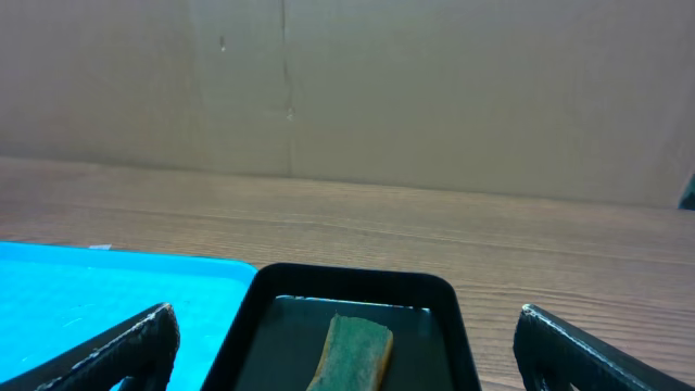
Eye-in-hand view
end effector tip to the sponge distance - 20.3 centimetres
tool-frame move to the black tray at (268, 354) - Left: 6.5 centimetres, down: 17.7 centimetres and forward: 14.3 centimetres
